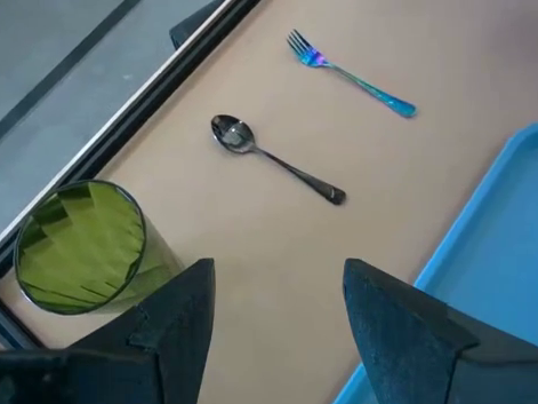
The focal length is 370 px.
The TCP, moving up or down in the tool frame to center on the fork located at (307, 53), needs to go 0.082 m up.
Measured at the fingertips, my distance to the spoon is 0.329 m.
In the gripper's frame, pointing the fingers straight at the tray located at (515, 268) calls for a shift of 0.246 m right and 0.117 m down.
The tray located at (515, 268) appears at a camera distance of 0.349 m.
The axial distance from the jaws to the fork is 0.406 m.
